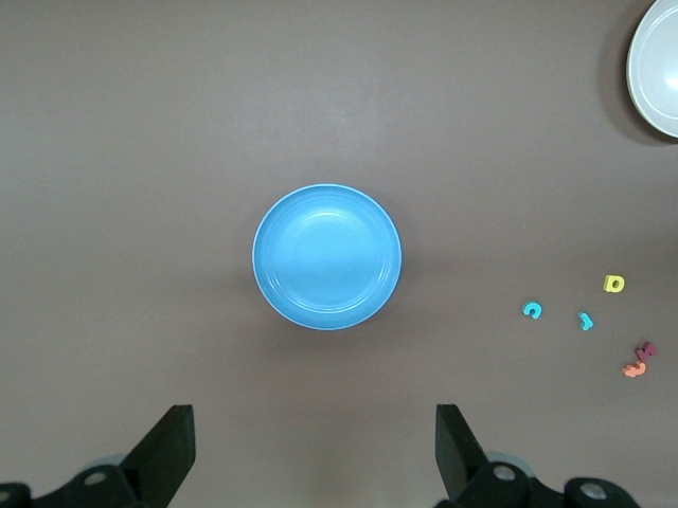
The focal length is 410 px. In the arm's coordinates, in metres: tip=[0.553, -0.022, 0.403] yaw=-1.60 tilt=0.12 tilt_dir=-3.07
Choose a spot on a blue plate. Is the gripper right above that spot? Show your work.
Blue plate: at (325, 253)
Spot straight below the gripper: (330, 242)
Error right in the image ≈ -0.007 m
Error up in the image ≈ -0.015 m
Image right, in the arm's axes = (cos(yaw), sin(yaw)) = (cos(-1.60), sin(-1.60)) = (-0.029, -1.000)
Image up, in the arm's axes = (-sin(yaw), cos(yaw)) = (1.000, -0.029)
Move = error right * image right + error up * image up = -0.007 * (-0.029, -1.000) + (-0.015) * (1.000, -0.029) = (-0.015, 0.007) m
Goal = tip + move = (0.553, -0.022) + (-0.015, 0.007) = (0.538, -0.015) m
Length of the move = sqrt((-0.015)^2 + 0.007^2) = 0.017 m
Lined up (within 0.02 m)? 0.017 < 0.02, so yes
